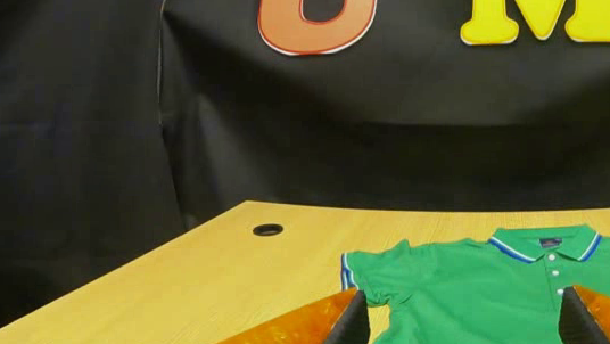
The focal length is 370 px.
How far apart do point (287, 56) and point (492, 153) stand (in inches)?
18.18

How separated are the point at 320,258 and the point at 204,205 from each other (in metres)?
0.526

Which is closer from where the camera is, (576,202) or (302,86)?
(576,202)

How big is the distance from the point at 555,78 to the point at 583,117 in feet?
0.314

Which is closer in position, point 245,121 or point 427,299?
point 427,299

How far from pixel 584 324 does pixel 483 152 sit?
0.562 metres

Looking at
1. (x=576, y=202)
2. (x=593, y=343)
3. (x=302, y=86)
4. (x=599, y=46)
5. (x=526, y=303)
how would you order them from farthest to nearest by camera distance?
(x=302, y=86), (x=576, y=202), (x=599, y=46), (x=526, y=303), (x=593, y=343)

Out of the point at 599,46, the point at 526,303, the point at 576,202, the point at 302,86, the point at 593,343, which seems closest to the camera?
the point at 593,343

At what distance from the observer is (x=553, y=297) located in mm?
309

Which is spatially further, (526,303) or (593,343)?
(526,303)

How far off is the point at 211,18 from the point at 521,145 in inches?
29.59

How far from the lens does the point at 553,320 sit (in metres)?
0.278

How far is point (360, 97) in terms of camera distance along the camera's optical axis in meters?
0.669

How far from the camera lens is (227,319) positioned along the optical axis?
0.412 metres

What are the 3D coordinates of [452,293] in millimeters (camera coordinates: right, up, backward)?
(152, -162, -373)

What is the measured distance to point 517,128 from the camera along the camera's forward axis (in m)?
0.541

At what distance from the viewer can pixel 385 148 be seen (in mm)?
688

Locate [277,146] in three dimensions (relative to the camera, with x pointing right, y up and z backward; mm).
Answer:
(-63, 61, -820)

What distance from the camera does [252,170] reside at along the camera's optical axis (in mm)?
873

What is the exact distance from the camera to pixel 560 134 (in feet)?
1.650

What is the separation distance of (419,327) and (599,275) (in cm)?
22.3

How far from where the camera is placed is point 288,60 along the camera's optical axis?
72.4cm

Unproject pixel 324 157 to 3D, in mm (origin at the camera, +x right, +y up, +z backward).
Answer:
(42, 33, -765)
